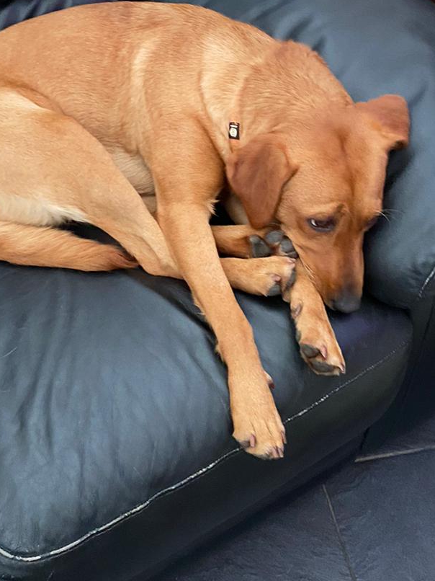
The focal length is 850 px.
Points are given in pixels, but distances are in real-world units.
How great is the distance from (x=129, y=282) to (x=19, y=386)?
0.88 feet

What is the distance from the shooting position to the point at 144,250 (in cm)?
154

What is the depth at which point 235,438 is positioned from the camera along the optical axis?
134 centimetres

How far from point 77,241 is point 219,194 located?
30 centimetres

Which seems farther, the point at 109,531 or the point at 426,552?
the point at 426,552

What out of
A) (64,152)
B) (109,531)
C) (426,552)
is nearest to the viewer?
(109,531)

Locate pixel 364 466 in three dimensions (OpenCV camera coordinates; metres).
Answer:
(0.33, 0.39, 1.99)

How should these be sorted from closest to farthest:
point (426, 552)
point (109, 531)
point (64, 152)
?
point (109, 531), point (64, 152), point (426, 552)

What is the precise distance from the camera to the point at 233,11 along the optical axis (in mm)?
1803

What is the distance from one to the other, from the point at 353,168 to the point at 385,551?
89 cm

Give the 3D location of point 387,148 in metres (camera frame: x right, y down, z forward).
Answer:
(0.29, -0.24, 1.43)

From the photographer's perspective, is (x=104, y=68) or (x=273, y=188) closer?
(x=273, y=188)

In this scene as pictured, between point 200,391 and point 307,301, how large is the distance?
24cm

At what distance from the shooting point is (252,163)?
1.39 meters

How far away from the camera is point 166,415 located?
1.32 m

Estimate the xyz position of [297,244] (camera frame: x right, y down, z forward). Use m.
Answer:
(0.14, -0.08, 1.48)

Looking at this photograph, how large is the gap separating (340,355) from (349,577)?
2.08 ft

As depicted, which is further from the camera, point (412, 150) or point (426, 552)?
point (426, 552)

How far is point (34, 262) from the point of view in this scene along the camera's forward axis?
152cm

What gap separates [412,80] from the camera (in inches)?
61.2

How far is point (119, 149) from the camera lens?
1.72m

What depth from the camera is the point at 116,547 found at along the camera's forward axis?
1.32 m

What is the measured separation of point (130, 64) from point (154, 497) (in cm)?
83
